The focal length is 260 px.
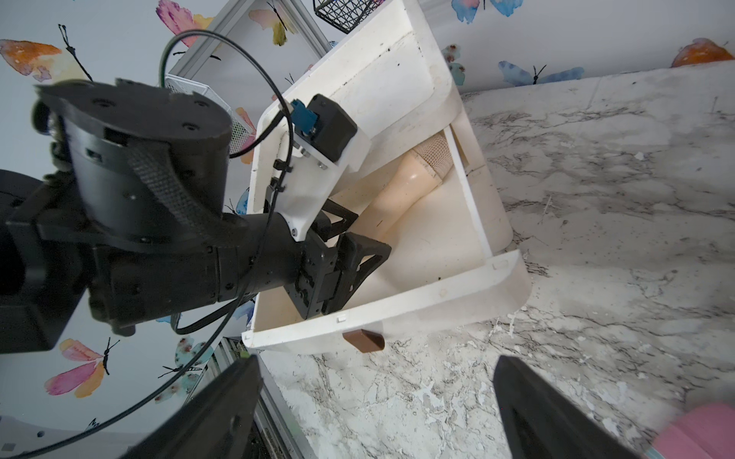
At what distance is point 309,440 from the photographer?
415 mm

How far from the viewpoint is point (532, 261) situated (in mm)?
348

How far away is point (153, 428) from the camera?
1.968 feet

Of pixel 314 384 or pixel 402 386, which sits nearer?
pixel 402 386

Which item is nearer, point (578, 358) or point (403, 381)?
point (578, 358)

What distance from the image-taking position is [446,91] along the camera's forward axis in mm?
204

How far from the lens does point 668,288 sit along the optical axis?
0.864 feet

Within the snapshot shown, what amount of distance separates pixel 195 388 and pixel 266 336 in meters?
0.598

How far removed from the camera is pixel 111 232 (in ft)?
0.360

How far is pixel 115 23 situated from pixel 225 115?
0.592 meters

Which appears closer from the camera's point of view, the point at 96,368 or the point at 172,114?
the point at 172,114

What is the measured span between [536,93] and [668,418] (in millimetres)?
461

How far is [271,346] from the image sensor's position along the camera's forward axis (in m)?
0.246

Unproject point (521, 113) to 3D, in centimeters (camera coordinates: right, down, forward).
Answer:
(27.9, -19.6, 47.2)

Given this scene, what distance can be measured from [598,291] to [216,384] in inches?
14.93

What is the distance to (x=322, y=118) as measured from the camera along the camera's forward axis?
16.0 centimetres

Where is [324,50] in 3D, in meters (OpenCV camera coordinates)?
(-0.120, -0.438, 0.678)
